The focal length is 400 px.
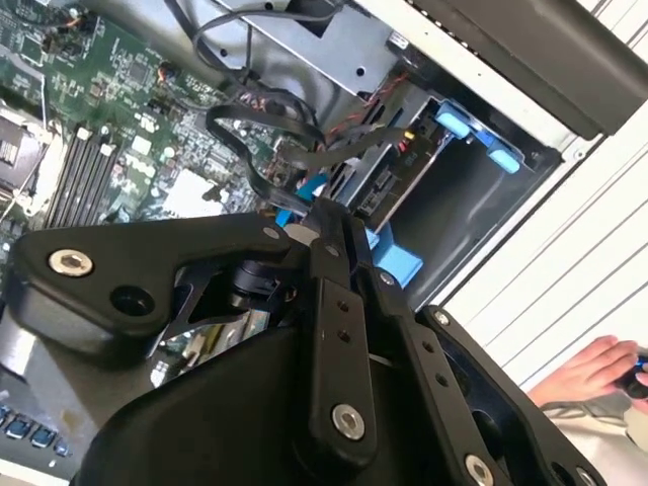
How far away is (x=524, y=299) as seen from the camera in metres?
0.42

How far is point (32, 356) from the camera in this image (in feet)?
0.21

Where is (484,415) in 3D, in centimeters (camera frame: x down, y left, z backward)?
(4.3, -4.0, -9.8)

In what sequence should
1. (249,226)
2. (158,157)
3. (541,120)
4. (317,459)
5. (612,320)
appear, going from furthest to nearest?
(612,320) → (158,157) → (541,120) → (249,226) → (317,459)

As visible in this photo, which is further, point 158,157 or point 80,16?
point 158,157

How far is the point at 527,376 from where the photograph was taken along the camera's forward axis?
18.58 inches

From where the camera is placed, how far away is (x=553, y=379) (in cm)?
60.7

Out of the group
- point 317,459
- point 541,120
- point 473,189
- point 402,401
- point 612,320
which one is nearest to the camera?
point 317,459

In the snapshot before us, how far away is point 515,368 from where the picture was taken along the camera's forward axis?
0.47 meters

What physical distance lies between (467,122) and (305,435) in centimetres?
16.7

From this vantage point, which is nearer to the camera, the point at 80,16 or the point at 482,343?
the point at 80,16

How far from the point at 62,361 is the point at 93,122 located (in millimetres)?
328

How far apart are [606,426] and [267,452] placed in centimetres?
96.8

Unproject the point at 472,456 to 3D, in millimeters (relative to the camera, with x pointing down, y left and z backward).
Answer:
(37, -26, -68)

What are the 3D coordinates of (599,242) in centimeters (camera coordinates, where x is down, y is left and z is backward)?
(0.1, -26.6, -38.1)

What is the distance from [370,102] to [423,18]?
92 mm

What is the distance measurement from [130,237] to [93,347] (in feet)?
0.08

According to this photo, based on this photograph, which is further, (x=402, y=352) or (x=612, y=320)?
(x=612, y=320)

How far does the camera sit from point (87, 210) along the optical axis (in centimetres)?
36.7

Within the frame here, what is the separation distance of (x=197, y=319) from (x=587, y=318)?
0.46m

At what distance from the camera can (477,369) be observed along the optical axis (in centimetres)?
10.2

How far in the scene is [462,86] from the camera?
0.613 feet

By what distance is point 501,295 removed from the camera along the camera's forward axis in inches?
16.32
